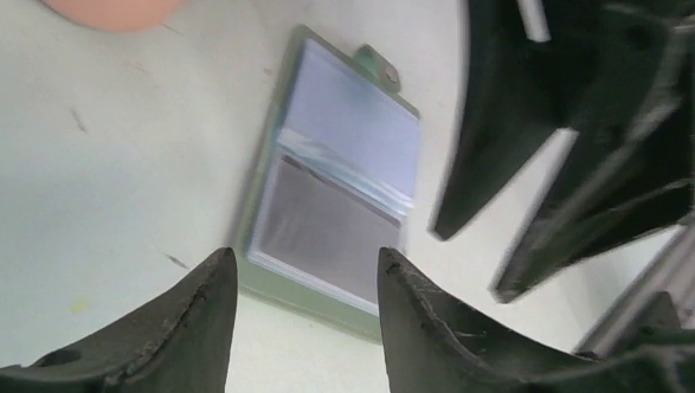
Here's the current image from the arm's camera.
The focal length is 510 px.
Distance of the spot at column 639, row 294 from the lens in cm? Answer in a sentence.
Its depth is about 49.6 cm.

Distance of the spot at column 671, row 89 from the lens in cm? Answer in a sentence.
Its depth is about 16.1 cm.

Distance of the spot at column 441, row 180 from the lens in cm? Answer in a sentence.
Its depth is about 34.8 cm.

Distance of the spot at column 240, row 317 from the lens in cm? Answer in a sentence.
Its depth is about 22.5 cm.

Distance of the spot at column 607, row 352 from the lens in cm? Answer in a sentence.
Its depth is about 42.1 cm.

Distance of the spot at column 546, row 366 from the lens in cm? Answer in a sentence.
Its depth is about 7.0 cm.

